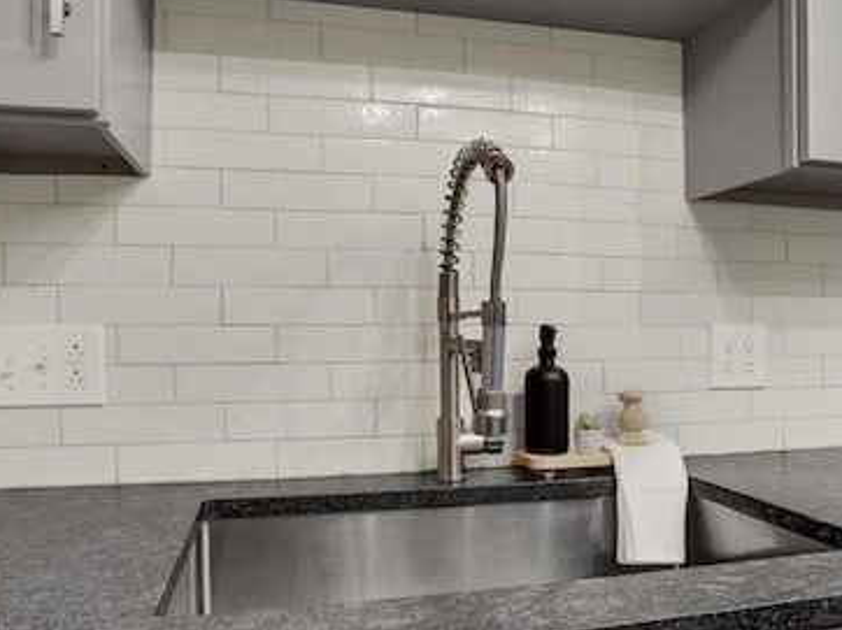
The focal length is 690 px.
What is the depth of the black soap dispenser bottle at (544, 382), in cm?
119.1
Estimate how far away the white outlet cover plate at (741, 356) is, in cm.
137.0
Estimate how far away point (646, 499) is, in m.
1.101
